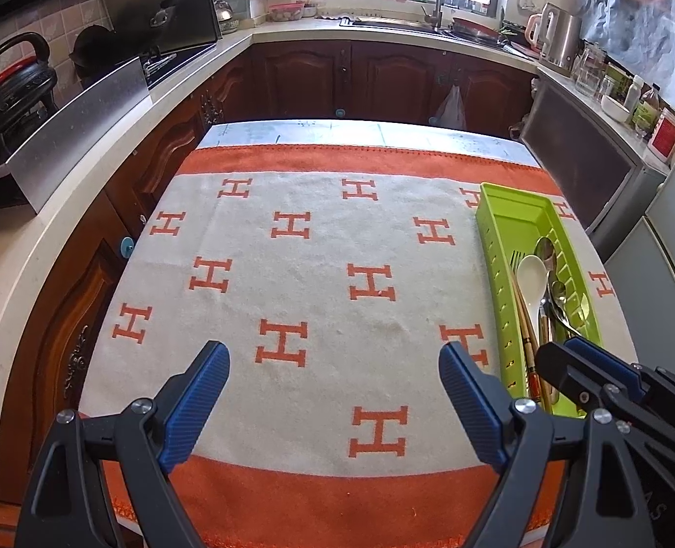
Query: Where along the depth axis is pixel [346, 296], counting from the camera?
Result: roughly 30.2 cm
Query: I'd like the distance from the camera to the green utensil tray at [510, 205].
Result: roughly 36.1 cm
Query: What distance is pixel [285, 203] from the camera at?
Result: roughly 37.9 cm
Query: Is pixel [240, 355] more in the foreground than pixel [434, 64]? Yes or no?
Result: yes
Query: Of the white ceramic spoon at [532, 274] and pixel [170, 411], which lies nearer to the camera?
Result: pixel [170, 411]
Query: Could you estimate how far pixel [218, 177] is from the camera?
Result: roughly 41.3 cm
